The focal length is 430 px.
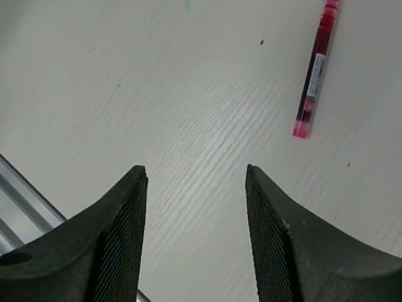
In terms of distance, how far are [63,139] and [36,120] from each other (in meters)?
0.03

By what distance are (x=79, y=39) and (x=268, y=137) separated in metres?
0.18

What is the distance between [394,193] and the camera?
10.84 inches

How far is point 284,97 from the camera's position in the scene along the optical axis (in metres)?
0.30

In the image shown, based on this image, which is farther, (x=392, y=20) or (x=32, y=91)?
(x=32, y=91)

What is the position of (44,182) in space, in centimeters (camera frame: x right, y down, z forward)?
(-13.4, 2.6, 36.8)

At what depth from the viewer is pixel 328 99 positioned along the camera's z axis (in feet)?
0.95

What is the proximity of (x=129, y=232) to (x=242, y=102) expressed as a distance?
8.33 inches

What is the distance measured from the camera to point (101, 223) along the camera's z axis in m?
0.10

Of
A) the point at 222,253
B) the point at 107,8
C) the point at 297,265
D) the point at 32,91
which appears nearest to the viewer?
the point at 297,265

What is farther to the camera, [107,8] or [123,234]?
[107,8]

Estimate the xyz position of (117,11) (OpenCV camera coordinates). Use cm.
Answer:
(-7.0, -11.7, 35.0)

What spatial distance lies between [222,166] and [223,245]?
0.06m

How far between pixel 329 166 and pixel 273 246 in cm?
20.5

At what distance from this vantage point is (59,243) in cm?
8.5

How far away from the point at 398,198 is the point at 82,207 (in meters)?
0.24

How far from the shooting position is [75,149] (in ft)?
1.18

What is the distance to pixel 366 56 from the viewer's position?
283mm

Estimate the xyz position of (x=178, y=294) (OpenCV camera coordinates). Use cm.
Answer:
(-1.6, 10.5, 32.3)

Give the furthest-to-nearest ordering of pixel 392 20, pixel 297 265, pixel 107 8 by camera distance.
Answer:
pixel 107 8 > pixel 392 20 > pixel 297 265

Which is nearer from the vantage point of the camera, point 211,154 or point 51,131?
point 211,154

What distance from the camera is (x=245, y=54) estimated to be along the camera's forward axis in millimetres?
311

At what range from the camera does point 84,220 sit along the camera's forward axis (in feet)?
0.32
